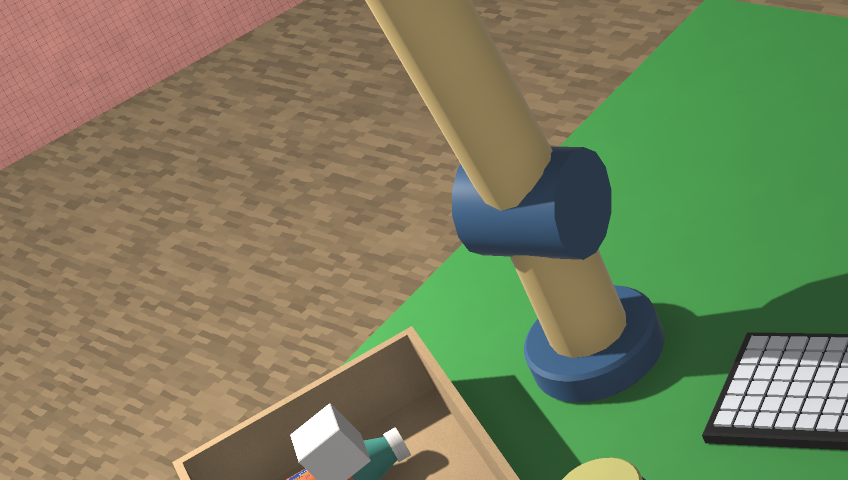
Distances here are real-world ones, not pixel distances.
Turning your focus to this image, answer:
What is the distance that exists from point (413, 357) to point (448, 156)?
211.9 cm

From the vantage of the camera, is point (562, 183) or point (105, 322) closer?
point (562, 183)

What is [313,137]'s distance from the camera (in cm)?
438.7

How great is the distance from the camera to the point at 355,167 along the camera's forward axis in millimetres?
4239

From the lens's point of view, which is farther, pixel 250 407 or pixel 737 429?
pixel 250 407

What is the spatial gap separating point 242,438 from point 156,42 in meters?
2.860

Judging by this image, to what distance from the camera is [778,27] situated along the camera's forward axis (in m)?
2.335

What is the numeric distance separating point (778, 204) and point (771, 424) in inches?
12.83

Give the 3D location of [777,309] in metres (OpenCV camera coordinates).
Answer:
(0.327, 0.064, 1.978)

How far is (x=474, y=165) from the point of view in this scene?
6.034 ft

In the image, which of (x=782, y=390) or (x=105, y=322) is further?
(x=105, y=322)

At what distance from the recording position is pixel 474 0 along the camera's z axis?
4.575 metres

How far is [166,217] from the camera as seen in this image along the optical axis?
14.304 ft

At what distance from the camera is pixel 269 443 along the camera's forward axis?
80.01 inches

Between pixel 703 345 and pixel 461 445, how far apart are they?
0.243m

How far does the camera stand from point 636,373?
196.3cm

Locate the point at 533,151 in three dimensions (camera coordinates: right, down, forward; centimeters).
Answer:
(9.4, -7.6, 184.3)
